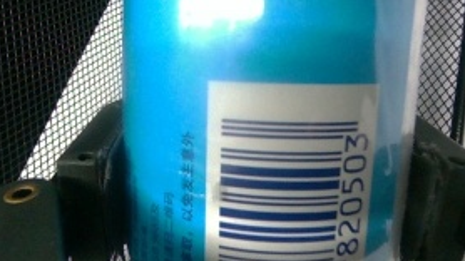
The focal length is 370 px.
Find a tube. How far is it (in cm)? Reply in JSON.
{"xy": [255, 57], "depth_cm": 5.3}
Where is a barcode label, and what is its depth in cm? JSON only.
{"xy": [288, 191], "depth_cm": 5.7}
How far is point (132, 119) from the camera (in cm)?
6.8
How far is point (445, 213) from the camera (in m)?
0.070
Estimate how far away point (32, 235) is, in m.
0.053
